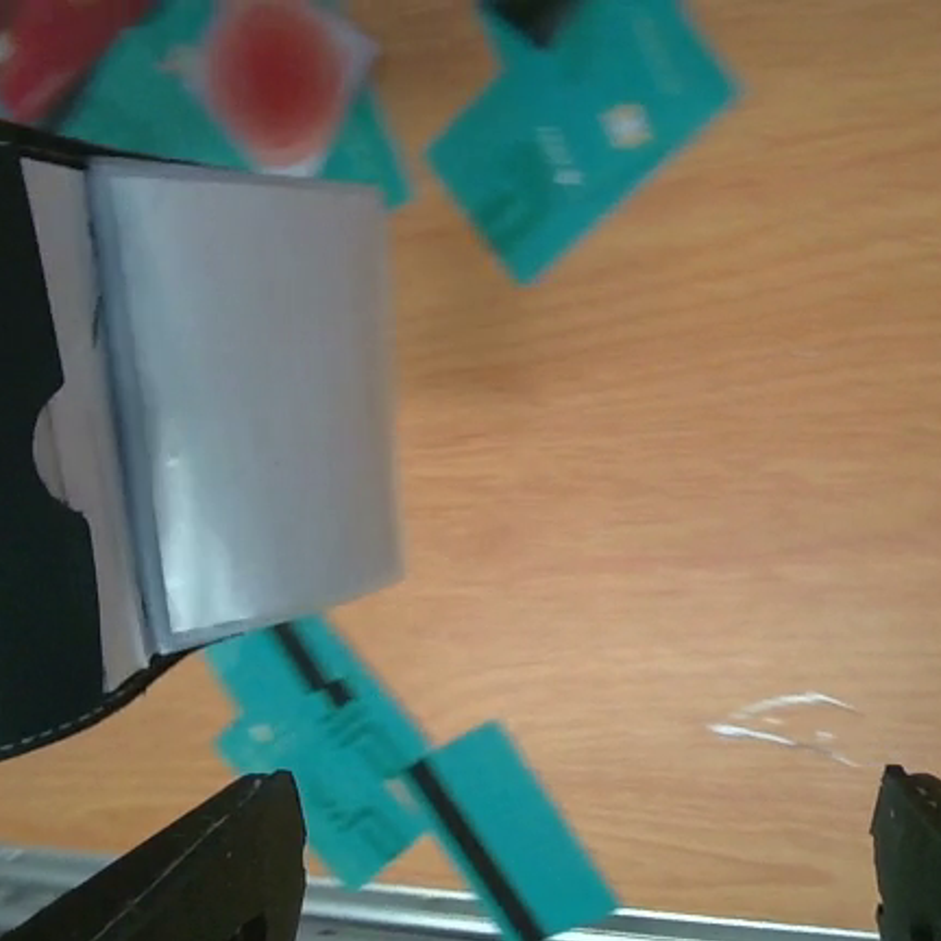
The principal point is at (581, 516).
Find x, y, z, in inches, such that the teal card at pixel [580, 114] is at the fingertip point plus (x, y, z) along the camera axes x right, y up, z backward.
Answer: 0.0, 6.0, -6.1
